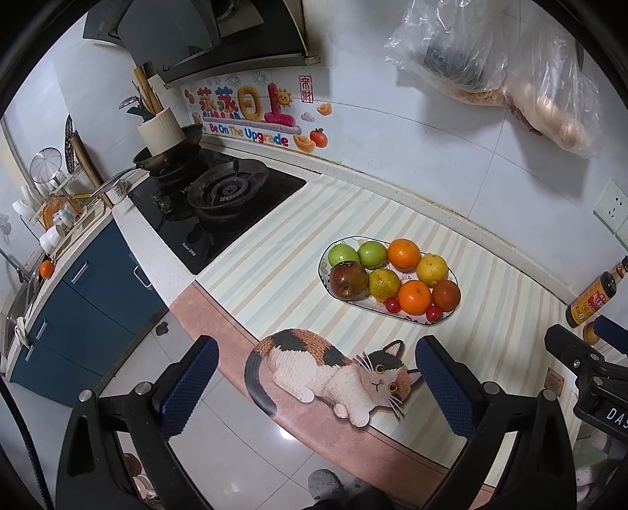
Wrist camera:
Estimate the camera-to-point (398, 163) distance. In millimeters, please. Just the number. 510
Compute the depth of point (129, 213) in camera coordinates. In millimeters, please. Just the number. 692
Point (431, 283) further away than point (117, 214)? no
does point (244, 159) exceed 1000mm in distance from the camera no
